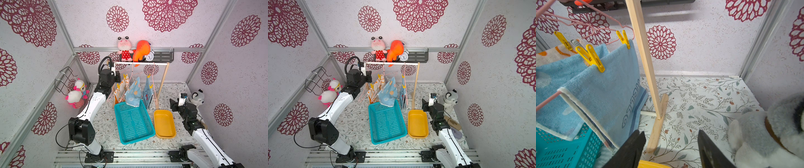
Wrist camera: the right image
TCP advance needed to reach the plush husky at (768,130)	70 mm
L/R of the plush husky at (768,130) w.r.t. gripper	right
